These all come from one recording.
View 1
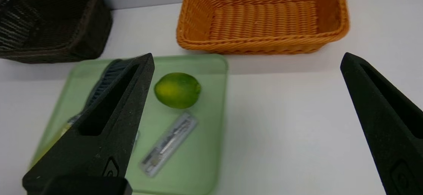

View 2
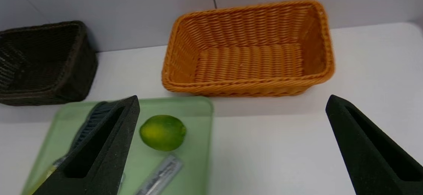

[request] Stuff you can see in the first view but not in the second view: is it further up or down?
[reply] down
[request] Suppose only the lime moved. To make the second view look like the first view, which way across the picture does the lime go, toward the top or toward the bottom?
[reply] toward the top
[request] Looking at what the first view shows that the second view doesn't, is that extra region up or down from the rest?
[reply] down
